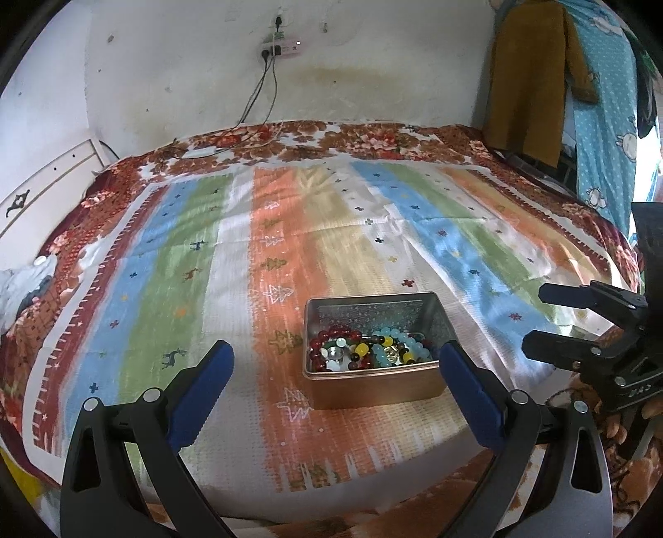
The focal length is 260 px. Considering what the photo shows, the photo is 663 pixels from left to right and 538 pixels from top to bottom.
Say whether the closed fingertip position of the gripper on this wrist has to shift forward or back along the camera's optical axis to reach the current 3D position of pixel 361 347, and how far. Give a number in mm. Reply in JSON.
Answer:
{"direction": "forward", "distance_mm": 128}

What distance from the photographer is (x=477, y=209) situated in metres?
0.619

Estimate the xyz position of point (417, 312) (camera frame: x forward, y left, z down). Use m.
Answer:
(0.278, -0.092, 0.045)

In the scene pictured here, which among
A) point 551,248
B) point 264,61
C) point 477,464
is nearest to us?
point 477,464

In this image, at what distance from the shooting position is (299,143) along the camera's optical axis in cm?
91.6

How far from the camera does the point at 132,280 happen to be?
349mm

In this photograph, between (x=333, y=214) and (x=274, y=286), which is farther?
(x=333, y=214)

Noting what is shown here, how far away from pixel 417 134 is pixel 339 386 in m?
1.210

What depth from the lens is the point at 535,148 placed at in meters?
0.777

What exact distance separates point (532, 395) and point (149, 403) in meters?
0.359

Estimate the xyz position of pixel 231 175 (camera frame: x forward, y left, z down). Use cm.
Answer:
(69.8, 32.1, -30.2)

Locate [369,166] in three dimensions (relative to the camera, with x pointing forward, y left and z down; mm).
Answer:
(799, -113, -361)

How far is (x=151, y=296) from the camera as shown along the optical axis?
12.77 inches

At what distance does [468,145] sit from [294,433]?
1.339 m

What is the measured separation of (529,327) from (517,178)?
939 mm

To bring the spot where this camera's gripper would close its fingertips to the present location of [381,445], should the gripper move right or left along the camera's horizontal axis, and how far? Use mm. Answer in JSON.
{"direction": "right", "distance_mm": 42}

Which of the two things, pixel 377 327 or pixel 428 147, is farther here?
pixel 428 147

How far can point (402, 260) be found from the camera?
41.9cm

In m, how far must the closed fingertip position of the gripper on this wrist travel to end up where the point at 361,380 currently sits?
0.085

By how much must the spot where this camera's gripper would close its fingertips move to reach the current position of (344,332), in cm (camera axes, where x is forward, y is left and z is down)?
(15.4, -0.9, 3.2)

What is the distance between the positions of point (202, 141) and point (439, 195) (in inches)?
38.57

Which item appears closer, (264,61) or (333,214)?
(333,214)

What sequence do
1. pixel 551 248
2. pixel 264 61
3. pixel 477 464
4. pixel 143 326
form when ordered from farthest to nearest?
pixel 264 61, pixel 551 248, pixel 143 326, pixel 477 464

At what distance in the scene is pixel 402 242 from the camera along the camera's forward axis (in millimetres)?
460

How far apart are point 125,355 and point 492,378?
1.243 ft

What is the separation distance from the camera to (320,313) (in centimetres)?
27.0

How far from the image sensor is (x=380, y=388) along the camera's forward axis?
0.205 meters
